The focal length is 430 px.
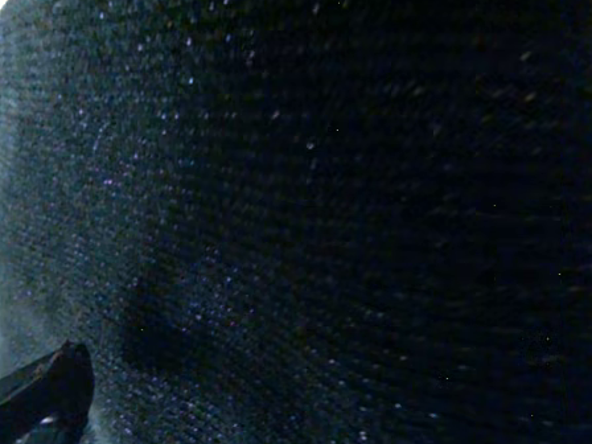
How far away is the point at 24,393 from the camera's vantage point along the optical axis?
2.87 inches

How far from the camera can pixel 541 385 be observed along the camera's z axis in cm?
6.1

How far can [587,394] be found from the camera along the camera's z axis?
0.195 feet

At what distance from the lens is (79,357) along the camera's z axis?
0.091 metres

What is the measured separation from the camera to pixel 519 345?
62 mm

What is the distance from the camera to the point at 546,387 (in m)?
0.061

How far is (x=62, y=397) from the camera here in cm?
8.4
